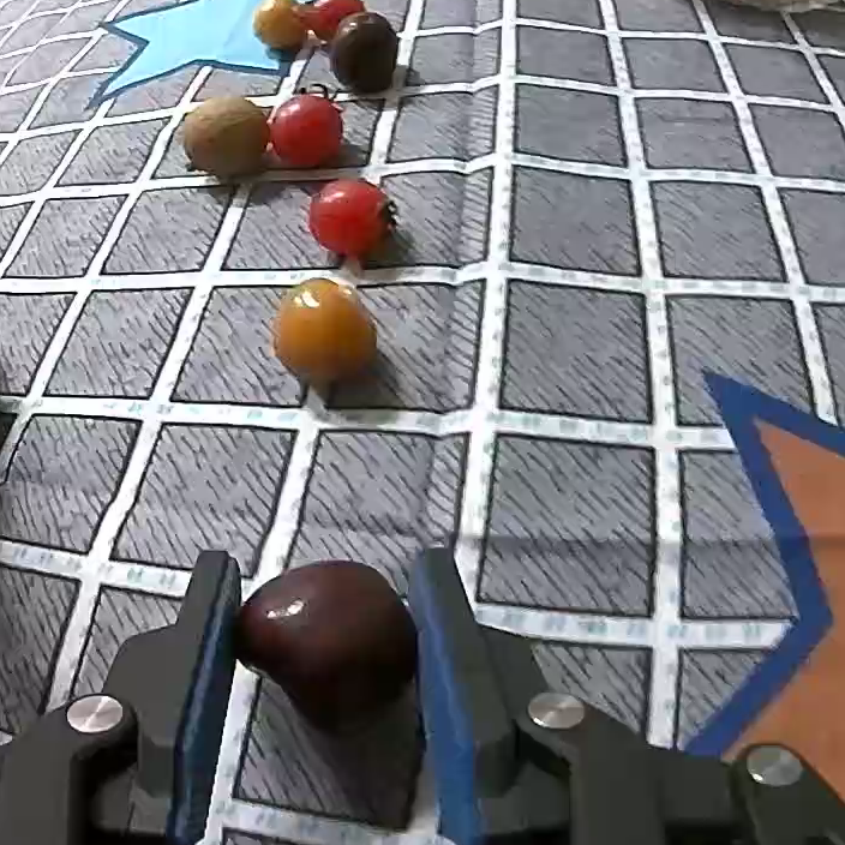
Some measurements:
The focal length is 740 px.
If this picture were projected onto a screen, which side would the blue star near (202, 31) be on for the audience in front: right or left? left
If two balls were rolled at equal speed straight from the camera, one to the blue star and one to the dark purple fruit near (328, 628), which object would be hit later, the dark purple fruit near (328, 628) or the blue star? the blue star
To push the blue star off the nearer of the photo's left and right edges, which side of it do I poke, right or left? right
